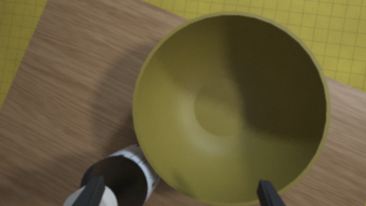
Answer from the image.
left-right and up-down from the tool axis to the bottle = Left by 4.1 centimeters and down by 1.9 centimeters
lateral correction for the bowl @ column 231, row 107 = Right
fingers to the bowl forward along the gripper's pointing direction = 11.5 centimeters
the bottle depth (from camera) = 15.9 centimeters
